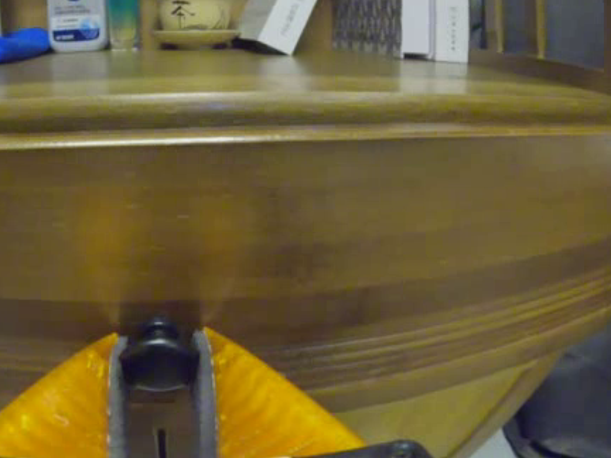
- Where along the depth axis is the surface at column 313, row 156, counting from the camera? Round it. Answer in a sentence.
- It's 14 centimetres away.
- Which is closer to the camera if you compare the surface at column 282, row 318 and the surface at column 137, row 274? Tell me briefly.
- Looks like the surface at column 137, row 274.
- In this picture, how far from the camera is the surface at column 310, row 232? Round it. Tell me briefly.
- Maybe 15 centimetres.
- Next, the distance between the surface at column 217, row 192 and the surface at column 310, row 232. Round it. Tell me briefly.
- 3 centimetres
